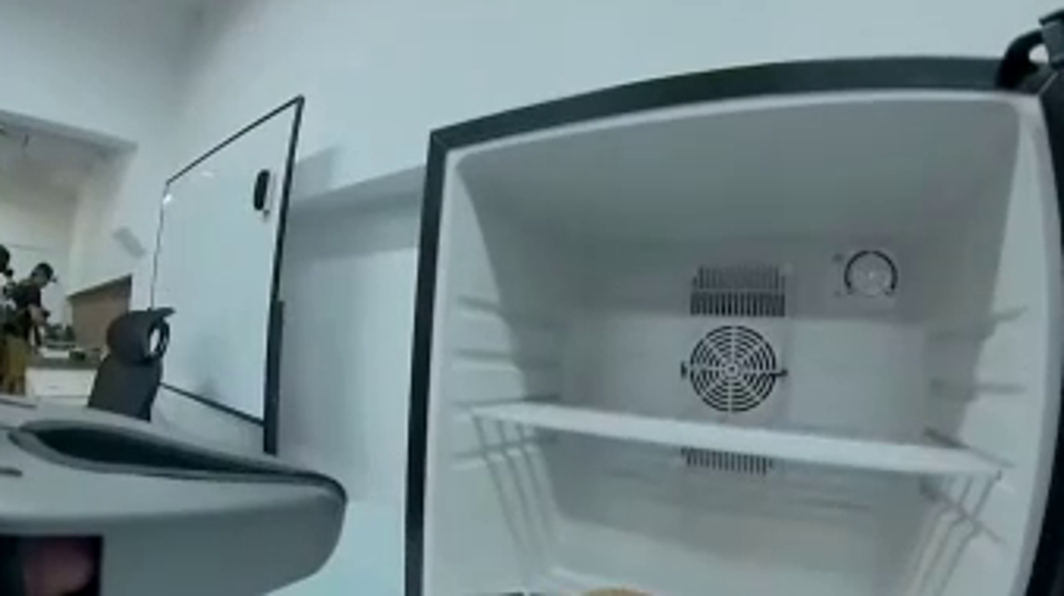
The span of the round vent from edge to edge is 82 millimetres.
